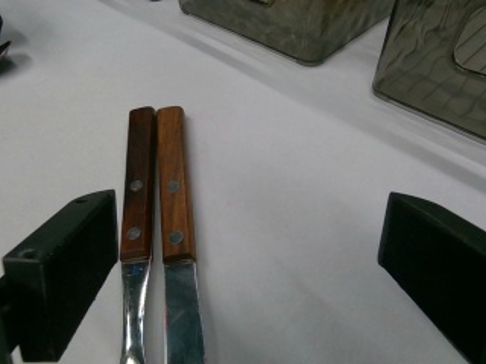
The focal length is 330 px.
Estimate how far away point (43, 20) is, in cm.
32.2
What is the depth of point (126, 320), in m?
0.125
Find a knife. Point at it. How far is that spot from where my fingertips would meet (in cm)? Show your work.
Where the fingertips would meet: at (241, 201), depth ≈ 11.2 cm
Knife: at (183, 328), depth ≈ 11.9 cm
Ahead = object depth - fingertip depth = 11.9 - 11.2 = 0.7 cm
Right of the fingertips ≈ -2.1 cm
Down from the fingertips ≈ 4.7 cm
Distance = √(ahead² + right² + down²) = √(0.7² + (-2.1)² + 4.7²) = 5.2 cm
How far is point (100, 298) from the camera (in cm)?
13.4
